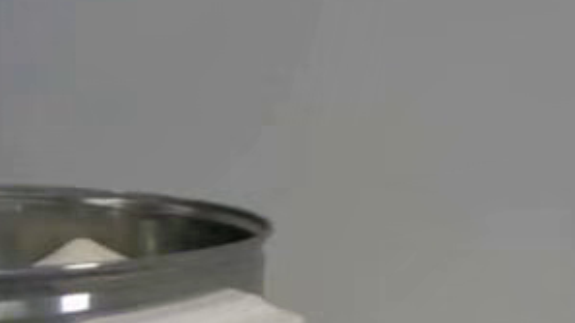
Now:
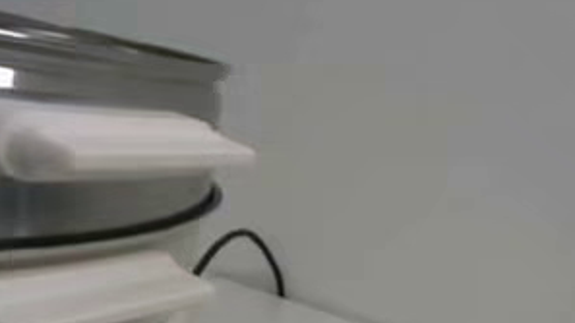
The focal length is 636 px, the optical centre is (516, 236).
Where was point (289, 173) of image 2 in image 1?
[324, 286]
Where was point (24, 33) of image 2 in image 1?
[105, 261]
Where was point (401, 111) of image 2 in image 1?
[423, 219]
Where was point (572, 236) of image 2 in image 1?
out of view
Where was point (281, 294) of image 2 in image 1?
out of view
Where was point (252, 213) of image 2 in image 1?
out of view
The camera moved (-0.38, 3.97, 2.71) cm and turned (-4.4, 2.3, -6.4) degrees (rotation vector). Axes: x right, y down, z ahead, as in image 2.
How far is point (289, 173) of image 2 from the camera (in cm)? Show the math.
Same point in image 1: (324, 286)
Lens distortion: small
Corrected for the turn = (324, 286) rotated by (4.4, -2.3, 6.4) degrees = (294, 214)
Shift in y = 214 - 173 = 41 px
Pixels from centre = 214 - 236 = -22 px
Depth = (focal length * move down - pixels from centre * move ahead) / shift = (636 * 3.97 - (-22) * 2.71) / 41 = (2524.92 - (-59.62)) / 41 = 2584.54 / 41 = 63.0 cm
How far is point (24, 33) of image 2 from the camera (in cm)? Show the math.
Same point in image 1: (105, 261)
Lens distortion: too large to triangulate
Depth ~ 20.5 cm
